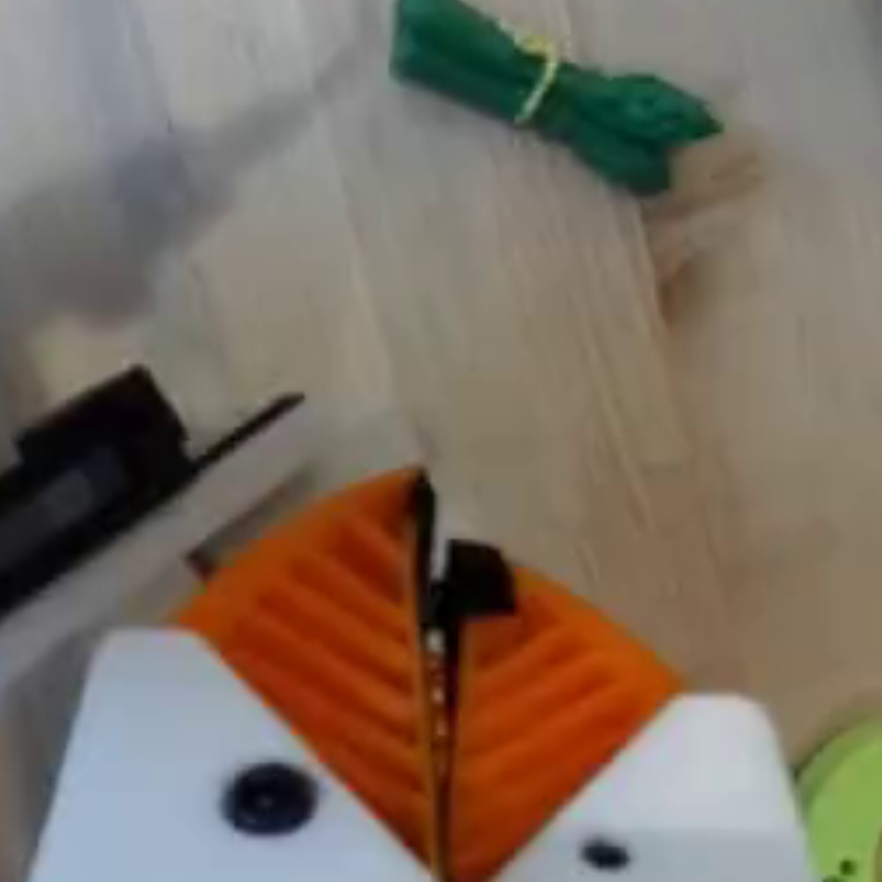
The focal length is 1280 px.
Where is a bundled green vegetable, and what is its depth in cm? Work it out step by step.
Location: (624, 117)
Edges: (396, 14), (674, 149)
Apparent size = √((674 − 396)² + (149 − 14)²) = 309 px
True size ≈ 9.1 cm
Depth = focal length × true size / apparent size = 1280 × 9.1 / 309 = 37.7 cm
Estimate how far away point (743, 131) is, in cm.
41.4
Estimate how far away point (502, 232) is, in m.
0.395
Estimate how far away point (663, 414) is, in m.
0.410
